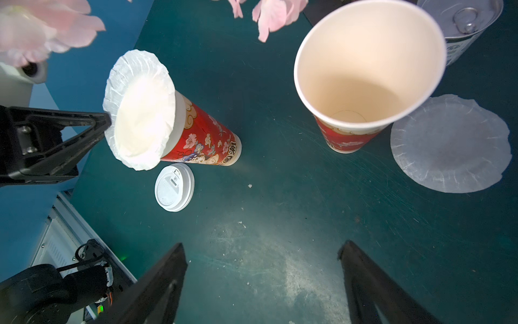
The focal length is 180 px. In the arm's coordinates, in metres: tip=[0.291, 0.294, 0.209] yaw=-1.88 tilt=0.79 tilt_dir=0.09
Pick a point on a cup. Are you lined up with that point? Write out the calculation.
Cup: at (371, 58)
Going straight down, the gripper lands at: (306, 225)
Gap right in the image ~ 0.078 m
Gap up in the image ~ 0.137 m
Image right, in the arm's axes = (cos(yaw), sin(yaw)) = (cos(-1.88), sin(-1.88)) = (-0.304, -0.953)
Image up, in the arm's axes = (-sin(yaw), cos(yaw)) = (0.953, -0.304)
Move = gap right * image right + gap up * image up = 0.078 * (-0.304, -0.953) + 0.137 * (0.953, -0.304) = (0.107, -0.116) m
Target = tip + move = (0.291, 0.294) + (0.107, -0.116) = (0.398, 0.178) m
Length of the move = sqrt(0.107**2 + (-0.116)**2) = 0.158 m
Lined up (within 0.02 m)? 0.158 >= 0.02, so no
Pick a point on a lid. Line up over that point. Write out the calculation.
Lid: at (175, 180)
Going straight down, the gripper lands at: (306, 225)
Gap right in the image ~ -0.244 m
Gap up in the image ~ 0.069 m
Image right, in the arm's axes = (cos(yaw), sin(yaw)) = (cos(-1.88), sin(-1.88)) = (-0.304, -0.953)
Image up, in the arm's axes = (-sin(yaw), cos(yaw)) = (0.953, -0.304)
Move = gap right * image right + gap up * image up = -0.244 * (-0.304, -0.953) + 0.069 * (0.953, -0.304) = (0.140, 0.212) m
Target = tip + move = (0.291, 0.294) + (0.140, 0.212) = (0.431, 0.506) m
Length of the move = sqrt(0.140**2 + 0.212**2) = 0.254 m
Lined up before moving (within 0.02 m)? 0.254 >= 0.02, so no
